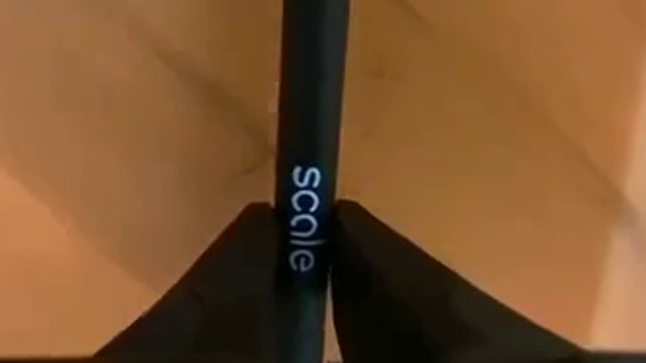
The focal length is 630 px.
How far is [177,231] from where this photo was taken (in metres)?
0.13

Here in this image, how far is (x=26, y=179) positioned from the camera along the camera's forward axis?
0.392ft

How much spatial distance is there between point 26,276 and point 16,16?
0.06 metres

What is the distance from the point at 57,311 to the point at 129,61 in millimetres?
61

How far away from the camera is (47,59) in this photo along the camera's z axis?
109mm

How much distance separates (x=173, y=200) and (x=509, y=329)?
73 mm

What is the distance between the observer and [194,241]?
0.416 feet

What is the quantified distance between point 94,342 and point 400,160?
79mm

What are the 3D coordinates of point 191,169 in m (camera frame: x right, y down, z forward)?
(-0.026, -0.002, 0.119)

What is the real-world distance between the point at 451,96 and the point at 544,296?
0.157ft

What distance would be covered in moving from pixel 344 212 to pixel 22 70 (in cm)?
6.4

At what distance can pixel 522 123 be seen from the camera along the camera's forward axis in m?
0.12

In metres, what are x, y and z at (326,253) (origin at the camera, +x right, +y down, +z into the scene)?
(0.000, 0.011, 0.101)

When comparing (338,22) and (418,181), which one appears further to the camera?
(418,181)

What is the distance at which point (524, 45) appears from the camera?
11.0 cm

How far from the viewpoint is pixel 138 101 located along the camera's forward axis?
0.370ft

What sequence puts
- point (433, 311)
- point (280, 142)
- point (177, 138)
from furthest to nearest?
point (177, 138) > point (280, 142) > point (433, 311)

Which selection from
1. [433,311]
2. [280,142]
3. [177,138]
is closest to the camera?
[433,311]

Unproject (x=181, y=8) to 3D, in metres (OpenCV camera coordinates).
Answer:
(-0.025, -0.030, 0.105)

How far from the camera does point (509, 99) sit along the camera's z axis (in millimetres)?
115

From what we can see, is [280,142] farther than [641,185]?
No

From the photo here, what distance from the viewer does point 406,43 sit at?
0.11 metres
